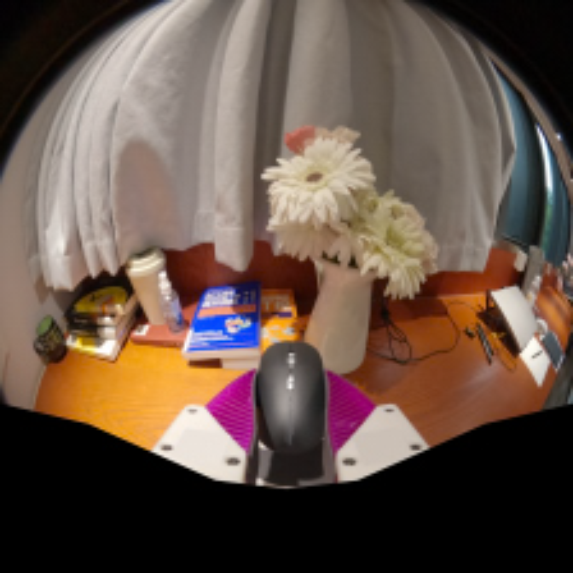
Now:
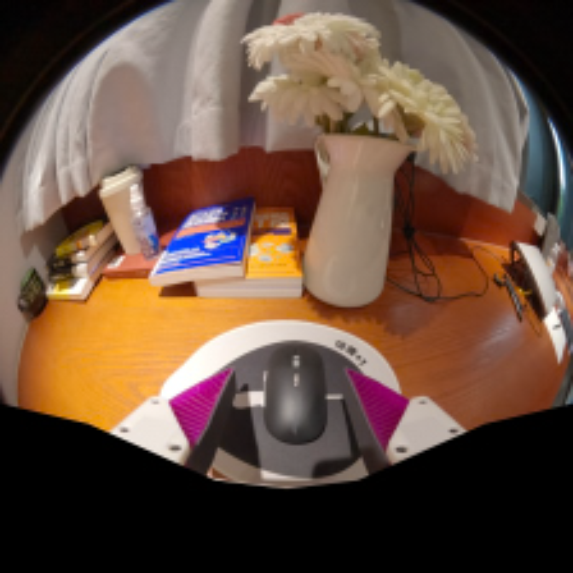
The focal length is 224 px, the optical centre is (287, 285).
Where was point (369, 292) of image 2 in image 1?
[353, 364]
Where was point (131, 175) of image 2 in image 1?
[157, 260]
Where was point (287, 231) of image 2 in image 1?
[289, 314]
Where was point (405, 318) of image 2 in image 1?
[381, 379]
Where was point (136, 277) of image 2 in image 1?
[164, 346]
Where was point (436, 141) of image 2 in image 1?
[397, 289]
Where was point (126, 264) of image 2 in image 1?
[153, 334]
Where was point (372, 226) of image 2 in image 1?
[354, 321]
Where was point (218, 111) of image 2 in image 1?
[241, 231]
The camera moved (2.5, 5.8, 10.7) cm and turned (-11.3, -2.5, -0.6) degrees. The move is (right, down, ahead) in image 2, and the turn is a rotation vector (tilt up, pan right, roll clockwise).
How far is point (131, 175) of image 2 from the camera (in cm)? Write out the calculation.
Same point in image 1: (157, 260)
Lens distortion: too large to triangulate
Estimated depth ~ 26.6 cm
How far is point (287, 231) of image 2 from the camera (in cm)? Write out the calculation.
Same point in image 1: (289, 314)
Lens distortion: small
Without the rotation = (289, 314) rotated by (11.3, 2.5, 0.6) degrees = (299, 270)
Parallax in y = 270 - 231 = 39 px
Pixels from centre = 270 - 285 = -15 px
Depth = (focal length * move down - pixels from centre * move ahead) / parallax = (224 * 5.8 - (-15) * 10.7) / 39 = (1299.2 - (-160.5)) / 39 = 1459.7 / 39 = 37.4 cm
